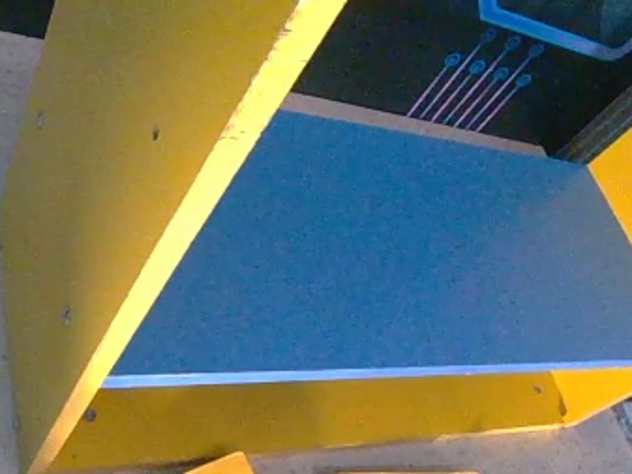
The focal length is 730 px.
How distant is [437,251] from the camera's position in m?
0.511

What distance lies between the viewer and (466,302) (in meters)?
0.494

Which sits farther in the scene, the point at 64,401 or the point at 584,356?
the point at 584,356

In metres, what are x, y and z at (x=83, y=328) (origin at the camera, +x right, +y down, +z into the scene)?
(-0.105, 0.041, 0.322)

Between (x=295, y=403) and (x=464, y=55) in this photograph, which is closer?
(x=295, y=403)

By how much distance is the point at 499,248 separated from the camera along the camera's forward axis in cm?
55.1

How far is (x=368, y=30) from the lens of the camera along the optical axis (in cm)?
75.7

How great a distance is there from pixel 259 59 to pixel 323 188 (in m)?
0.290

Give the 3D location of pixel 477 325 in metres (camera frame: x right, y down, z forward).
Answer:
(0.106, 0.059, 0.488)

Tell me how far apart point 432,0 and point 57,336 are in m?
0.539

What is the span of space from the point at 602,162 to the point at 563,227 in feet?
0.364

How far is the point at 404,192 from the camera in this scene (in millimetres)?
530

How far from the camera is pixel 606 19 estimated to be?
0.837 metres

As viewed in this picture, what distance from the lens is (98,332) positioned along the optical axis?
0.303 m

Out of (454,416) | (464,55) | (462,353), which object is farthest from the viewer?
(464,55)

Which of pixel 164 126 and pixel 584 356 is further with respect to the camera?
pixel 584 356

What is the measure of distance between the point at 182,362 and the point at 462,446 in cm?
34.0

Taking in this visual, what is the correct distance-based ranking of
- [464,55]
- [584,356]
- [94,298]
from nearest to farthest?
[94,298], [584,356], [464,55]

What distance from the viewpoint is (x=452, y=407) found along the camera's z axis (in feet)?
2.032

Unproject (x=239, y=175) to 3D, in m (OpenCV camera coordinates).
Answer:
(-0.048, -0.038, 0.452)

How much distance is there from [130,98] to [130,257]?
0.205 feet

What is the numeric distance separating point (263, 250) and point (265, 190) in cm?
4.8

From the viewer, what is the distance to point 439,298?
1.585 ft
